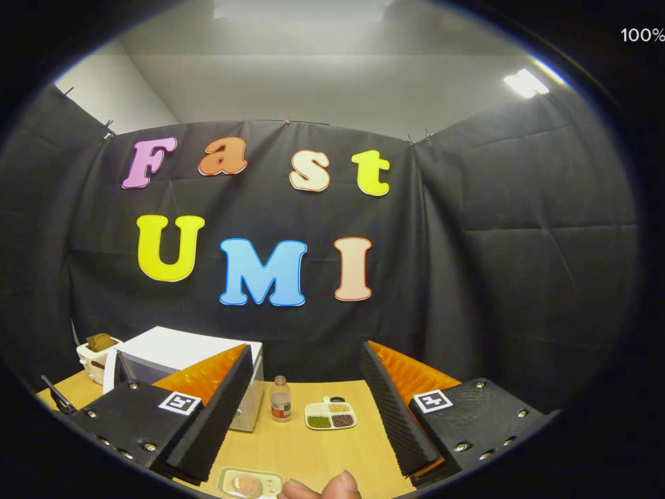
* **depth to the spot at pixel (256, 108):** 213.3cm
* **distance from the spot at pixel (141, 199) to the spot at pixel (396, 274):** 125.9cm
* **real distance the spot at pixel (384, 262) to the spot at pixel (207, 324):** 82.0cm
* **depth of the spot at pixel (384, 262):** 98.0cm
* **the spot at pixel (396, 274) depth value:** 98.7cm
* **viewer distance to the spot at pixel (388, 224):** 101.2cm
